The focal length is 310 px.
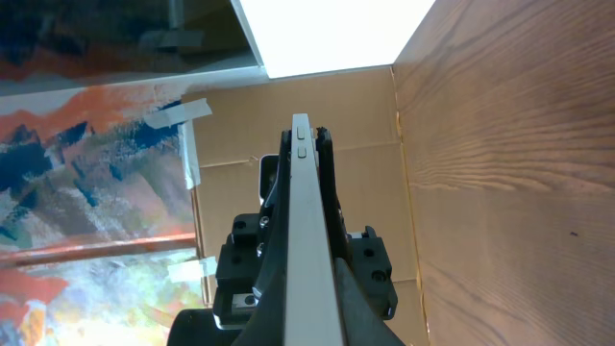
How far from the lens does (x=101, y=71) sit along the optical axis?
0.876 metres

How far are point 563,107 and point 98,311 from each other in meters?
1.136

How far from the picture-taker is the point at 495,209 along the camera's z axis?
1.497 feet

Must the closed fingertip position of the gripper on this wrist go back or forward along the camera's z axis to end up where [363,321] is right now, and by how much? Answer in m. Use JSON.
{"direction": "back", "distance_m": 0.034}

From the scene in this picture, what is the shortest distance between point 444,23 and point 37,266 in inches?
47.02

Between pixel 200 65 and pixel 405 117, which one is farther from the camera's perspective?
pixel 200 65

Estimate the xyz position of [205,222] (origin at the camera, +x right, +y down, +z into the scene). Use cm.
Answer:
(-27.9, 14.3, 87.5)

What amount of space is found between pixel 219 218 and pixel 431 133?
0.591 metres

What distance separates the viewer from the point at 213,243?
0.875 meters

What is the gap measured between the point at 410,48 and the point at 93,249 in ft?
3.286

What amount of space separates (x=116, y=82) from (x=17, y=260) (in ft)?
1.932

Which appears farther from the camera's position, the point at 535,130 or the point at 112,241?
the point at 112,241

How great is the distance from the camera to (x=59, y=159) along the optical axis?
88.6cm

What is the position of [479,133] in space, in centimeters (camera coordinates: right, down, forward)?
(26.6, -5.9, 47.2)

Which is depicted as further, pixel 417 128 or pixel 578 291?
pixel 417 128

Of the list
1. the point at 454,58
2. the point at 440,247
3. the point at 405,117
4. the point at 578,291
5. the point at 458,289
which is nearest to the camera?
the point at 578,291

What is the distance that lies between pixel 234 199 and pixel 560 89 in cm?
73.7

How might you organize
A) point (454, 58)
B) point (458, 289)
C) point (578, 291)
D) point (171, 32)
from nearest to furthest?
point (578, 291) → point (454, 58) → point (458, 289) → point (171, 32)

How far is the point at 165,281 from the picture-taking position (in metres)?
0.880

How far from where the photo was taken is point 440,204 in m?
0.650

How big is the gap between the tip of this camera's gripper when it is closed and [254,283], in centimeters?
8.8

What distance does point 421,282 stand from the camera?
2.754 ft

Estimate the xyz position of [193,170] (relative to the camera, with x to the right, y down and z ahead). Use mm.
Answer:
(-312, -3, 877)

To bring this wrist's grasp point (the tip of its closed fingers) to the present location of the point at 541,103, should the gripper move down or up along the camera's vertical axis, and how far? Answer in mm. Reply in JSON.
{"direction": "up", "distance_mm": 111}

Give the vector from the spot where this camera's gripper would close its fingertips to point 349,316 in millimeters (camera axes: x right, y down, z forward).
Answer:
(9, -5, -31)

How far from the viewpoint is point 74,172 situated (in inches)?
34.91

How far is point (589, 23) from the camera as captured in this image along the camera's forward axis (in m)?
0.276
